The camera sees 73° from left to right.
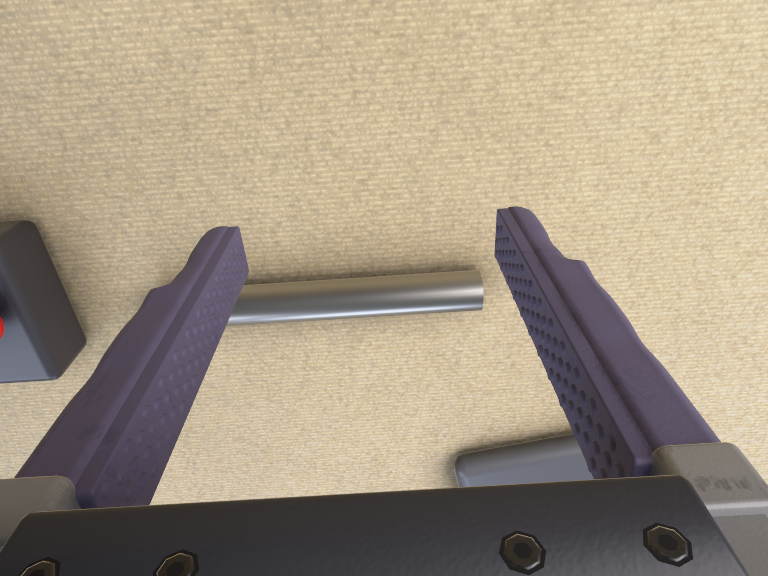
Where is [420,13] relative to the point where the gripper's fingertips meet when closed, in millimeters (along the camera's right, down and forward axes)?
(26, -144, 132)

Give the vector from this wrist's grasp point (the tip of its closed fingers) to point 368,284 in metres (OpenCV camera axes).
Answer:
(-0.006, 0.013, 0.201)

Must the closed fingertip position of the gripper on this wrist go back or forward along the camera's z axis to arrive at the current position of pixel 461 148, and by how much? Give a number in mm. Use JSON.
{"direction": "forward", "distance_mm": 172}

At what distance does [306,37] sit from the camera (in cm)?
30.5

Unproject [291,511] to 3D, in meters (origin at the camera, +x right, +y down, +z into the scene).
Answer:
(-0.011, 0.026, 0.061)

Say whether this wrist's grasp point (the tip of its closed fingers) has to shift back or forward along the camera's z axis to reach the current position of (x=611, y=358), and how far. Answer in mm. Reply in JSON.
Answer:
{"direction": "back", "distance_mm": 72}

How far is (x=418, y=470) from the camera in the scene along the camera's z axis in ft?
1.63

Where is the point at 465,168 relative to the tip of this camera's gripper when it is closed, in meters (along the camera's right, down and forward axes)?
(0.059, -0.065, 0.179)

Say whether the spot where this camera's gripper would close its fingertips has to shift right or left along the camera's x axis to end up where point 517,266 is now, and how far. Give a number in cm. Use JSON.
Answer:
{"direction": "right", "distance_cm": 4.0}

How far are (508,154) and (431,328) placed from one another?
14.7cm

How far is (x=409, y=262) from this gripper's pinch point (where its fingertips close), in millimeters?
216

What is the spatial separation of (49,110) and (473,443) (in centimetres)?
41.8

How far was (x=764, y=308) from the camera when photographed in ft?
1.34

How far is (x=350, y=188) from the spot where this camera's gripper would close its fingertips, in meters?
0.19

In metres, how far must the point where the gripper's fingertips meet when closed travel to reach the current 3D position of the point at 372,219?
0.20

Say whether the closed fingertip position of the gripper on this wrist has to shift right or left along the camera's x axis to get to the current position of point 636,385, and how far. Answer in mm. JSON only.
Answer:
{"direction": "right", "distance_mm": 48}

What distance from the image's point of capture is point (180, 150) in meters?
0.34

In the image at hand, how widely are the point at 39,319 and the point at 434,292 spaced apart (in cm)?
27.1

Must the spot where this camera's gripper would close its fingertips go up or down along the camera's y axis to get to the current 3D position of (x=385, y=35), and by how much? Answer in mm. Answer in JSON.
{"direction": "up", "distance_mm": 134}

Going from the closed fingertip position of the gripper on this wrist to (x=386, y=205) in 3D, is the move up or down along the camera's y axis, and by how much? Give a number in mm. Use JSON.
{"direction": "up", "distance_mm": 42}
